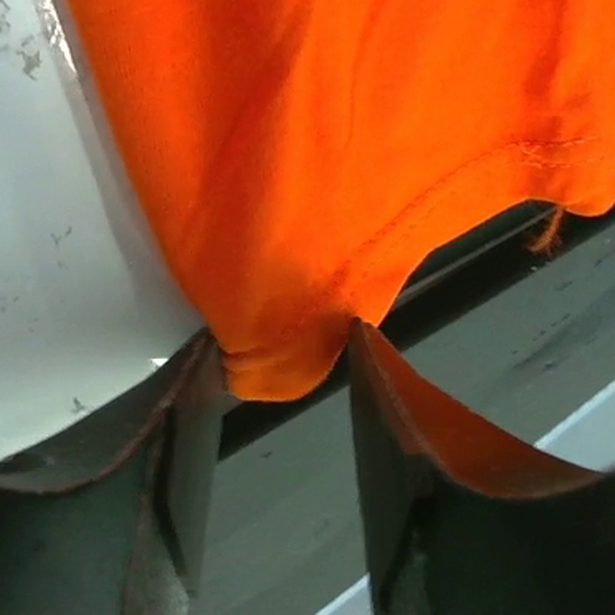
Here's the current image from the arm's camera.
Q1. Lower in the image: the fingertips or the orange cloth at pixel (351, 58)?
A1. In the image, the fingertips appear lower than the orange cloth at pixel (351, 58).

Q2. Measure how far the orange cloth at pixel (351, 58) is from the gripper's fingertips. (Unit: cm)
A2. About 6.4 centimeters straight-line.

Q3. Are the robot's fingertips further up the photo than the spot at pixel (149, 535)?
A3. Yes.

